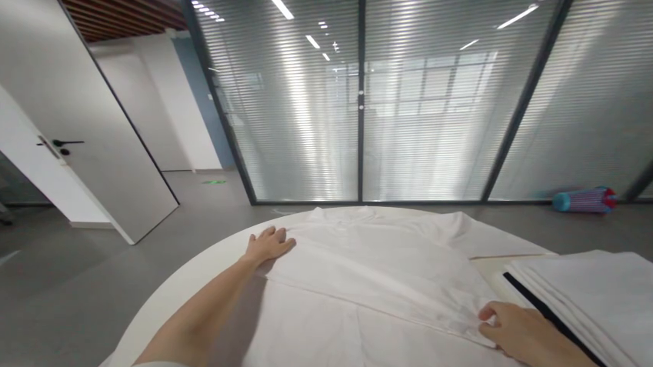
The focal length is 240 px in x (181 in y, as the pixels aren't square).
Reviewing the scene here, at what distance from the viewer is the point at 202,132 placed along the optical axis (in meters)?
3.805

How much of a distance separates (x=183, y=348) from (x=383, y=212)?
0.587 m

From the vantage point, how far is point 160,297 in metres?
0.410

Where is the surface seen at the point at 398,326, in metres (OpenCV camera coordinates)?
(0.107, 0.274, 0.312)

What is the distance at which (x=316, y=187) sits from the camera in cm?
519.1

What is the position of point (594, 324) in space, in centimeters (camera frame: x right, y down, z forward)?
(29.7, 20.5, 24.0)

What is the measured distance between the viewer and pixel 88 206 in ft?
5.507

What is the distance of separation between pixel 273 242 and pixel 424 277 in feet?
1.070

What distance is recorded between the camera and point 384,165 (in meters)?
4.477

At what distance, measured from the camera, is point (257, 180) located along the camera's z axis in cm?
383.9

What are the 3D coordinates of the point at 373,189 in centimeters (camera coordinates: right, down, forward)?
(77.3, 15.1, 411.4)

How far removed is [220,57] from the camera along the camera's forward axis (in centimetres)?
241.3

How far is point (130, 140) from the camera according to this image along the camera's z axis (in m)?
2.177

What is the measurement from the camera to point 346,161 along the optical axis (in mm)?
4994
